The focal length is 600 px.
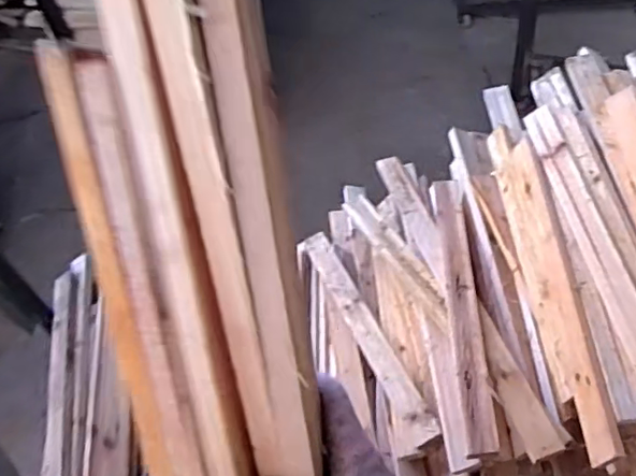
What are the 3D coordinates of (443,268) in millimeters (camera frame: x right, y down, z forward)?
(188, 47, 869)

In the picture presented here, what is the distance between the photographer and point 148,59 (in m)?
0.263

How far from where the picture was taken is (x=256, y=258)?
0.282 metres

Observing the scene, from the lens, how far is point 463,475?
738 millimetres

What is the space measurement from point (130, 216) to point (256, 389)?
0.318 ft

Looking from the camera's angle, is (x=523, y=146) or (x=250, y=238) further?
(x=523, y=146)

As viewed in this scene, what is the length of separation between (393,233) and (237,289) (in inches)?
27.77

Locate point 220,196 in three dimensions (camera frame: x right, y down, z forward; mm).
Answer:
(-39, -16, 274)

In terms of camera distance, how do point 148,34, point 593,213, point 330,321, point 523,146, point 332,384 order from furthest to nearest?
point 330,321
point 523,146
point 593,213
point 332,384
point 148,34

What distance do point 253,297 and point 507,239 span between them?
649 mm

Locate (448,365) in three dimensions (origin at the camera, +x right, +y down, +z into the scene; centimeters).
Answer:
(17.7, 17.5, 77.8)

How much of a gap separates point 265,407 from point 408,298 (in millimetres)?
648

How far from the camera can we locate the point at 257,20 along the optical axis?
0.289 metres

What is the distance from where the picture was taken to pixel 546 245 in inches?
30.35

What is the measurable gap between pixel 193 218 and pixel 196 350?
63 millimetres

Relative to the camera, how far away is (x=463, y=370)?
0.736m

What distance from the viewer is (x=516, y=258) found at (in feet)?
2.750

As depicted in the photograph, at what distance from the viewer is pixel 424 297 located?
878 mm

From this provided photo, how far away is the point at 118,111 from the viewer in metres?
0.271

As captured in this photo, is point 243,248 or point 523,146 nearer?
point 243,248

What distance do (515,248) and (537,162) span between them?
13.0cm

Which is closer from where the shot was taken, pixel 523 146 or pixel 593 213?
pixel 593 213

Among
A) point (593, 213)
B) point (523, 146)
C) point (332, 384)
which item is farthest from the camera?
point (523, 146)
